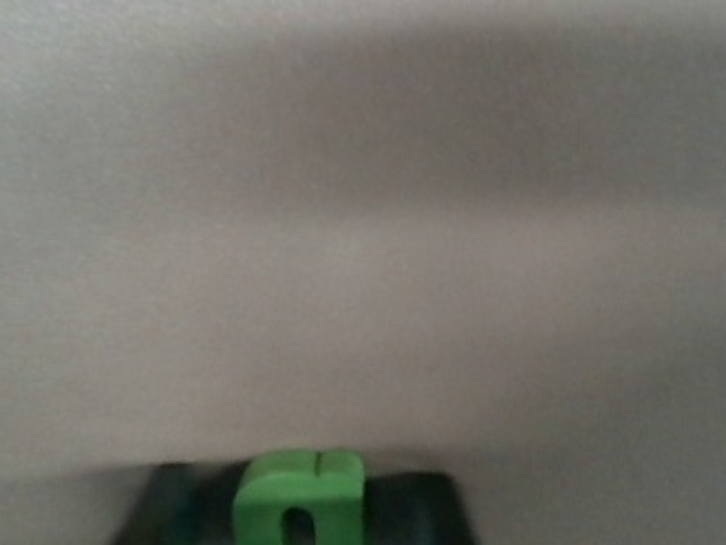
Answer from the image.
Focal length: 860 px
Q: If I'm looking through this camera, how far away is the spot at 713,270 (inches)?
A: 5.6
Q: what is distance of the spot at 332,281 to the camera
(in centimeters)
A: 14.6
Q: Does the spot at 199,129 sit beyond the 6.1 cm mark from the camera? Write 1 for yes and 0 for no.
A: 1
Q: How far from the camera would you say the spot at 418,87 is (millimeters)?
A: 136
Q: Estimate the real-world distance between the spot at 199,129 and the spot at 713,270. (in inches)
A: 3.5
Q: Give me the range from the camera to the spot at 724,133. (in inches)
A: 5.4
